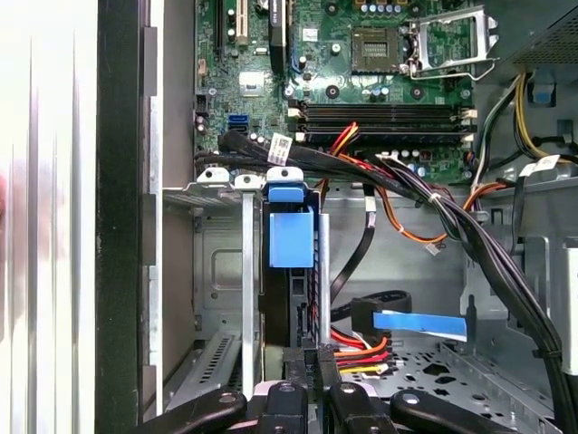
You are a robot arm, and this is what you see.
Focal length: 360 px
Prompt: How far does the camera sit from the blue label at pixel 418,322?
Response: ~134mm

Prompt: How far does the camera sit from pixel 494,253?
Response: ~221mm

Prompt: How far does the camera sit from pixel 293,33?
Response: ~315mm

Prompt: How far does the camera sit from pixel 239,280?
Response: ~320mm

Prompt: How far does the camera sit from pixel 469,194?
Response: ~299mm

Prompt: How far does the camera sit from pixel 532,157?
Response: ~291mm

